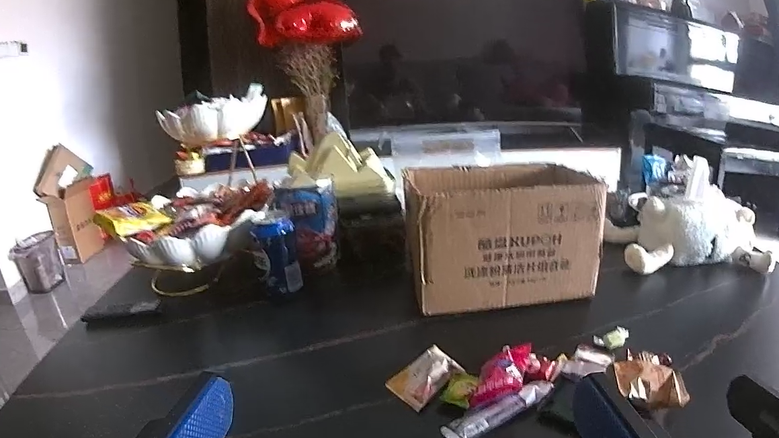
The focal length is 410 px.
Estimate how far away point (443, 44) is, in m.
1.68
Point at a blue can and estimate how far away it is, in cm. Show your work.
Pixel: (274, 236)
Edge pixels: (254, 257), (296, 250)
Apparent size = √((296 − 254)² + (257 − 250)²) = 43 px
Physical size ≈ 5.8 cm
Depth = focal length × physical size / apparent size = 410 × 5.8 / 43 = 55.3 cm
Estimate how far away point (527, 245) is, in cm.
45.8
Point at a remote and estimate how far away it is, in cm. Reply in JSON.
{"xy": [151, 305], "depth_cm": 52.4}
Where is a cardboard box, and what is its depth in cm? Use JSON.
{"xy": [502, 236], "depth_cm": 45.0}
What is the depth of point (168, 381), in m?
0.39
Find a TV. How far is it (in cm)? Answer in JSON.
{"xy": [442, 51], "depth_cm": 169.9}
